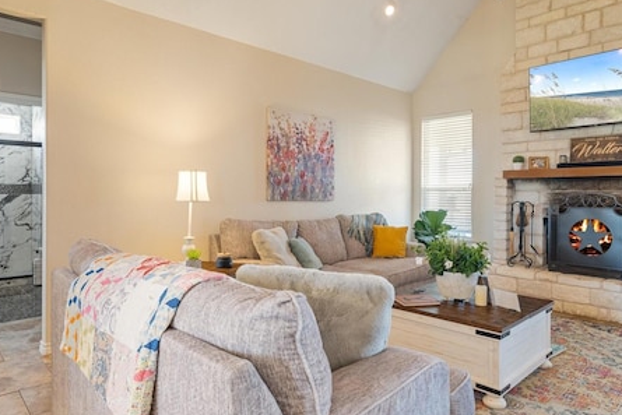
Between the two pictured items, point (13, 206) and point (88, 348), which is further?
point (13, 206)

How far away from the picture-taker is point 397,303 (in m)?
2.79

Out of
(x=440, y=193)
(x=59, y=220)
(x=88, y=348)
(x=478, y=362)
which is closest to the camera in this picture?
(x=88, y=348)

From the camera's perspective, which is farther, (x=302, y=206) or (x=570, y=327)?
(x=302, y=206)

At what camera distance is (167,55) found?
12.4 ft

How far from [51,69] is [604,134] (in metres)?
5.20

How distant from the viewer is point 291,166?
483 cm

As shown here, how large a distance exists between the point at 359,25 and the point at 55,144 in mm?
3428

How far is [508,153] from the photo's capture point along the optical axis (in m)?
5.12

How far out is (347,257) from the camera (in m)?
4.89

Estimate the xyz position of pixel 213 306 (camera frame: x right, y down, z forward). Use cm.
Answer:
(-25, 25, 108)

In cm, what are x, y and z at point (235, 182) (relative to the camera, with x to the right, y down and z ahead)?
(-77, -26, 436)

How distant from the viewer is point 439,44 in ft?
18.9

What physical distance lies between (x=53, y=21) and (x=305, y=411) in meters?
3.42

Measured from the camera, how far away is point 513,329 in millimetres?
2490

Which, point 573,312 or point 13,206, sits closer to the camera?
point 573,312

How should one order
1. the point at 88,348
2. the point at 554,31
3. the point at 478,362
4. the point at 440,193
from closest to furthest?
the point at 88,348
the point at 478,362
the point at 554,31
the point at 440,193

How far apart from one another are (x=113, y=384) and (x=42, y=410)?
1.67 meters

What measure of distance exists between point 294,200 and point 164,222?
5.16 feet

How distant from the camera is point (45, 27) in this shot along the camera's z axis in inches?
124

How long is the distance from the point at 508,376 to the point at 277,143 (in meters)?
3.17

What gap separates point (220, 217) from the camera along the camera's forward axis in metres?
4.25

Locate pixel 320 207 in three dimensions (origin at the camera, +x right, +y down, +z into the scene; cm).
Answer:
(12, -1, 521)
